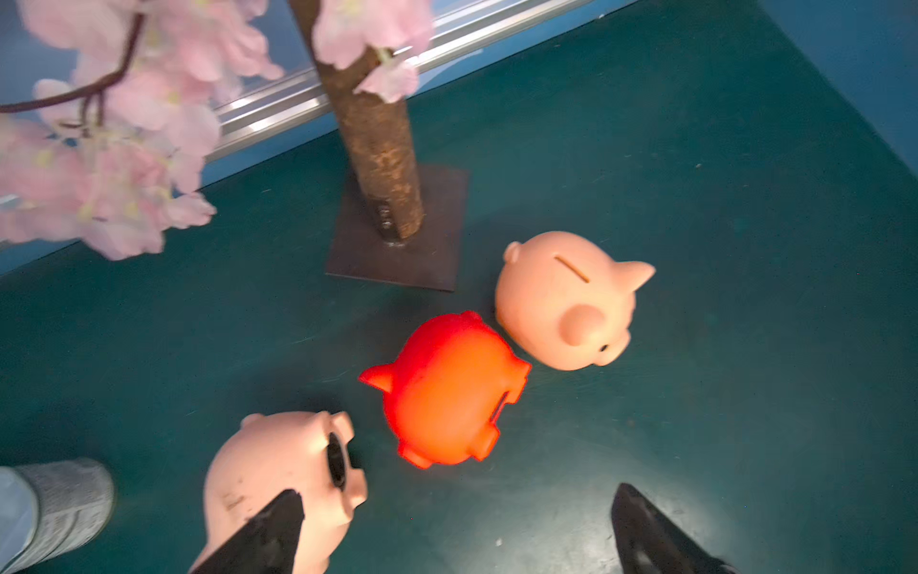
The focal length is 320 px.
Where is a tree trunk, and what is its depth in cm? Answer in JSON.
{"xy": [374, 126], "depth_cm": 20.8}
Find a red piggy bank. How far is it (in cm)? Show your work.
Location: (454, 377)
Edge pixels: (397, 436), (509, 346)
Size in pixels = sqrt((509 - 397)**2 + (436 - 346)**2) = 144 px
Physical size ~ 10.1 cm
Distance = focal length * physical size / size in pixels = 320 * 10.1 / 144 = 22.4 cm
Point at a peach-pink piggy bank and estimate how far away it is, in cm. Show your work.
Location: (565, 292)
Edge pixels: (499, 277), (629, 324)
Size in pixels = sqrt((629 - 499)**2 + (324 - 277)**2) = 138 px
Physical size ~ 10.3 cm
Distance = focal length * physical size / size in pixels = 320 * 10.3 / 138 = 23.9 cm
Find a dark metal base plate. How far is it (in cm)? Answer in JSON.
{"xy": [422, 261], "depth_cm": 34.3}
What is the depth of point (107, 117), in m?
0.144
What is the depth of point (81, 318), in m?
0.330
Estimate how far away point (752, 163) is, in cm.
37.7
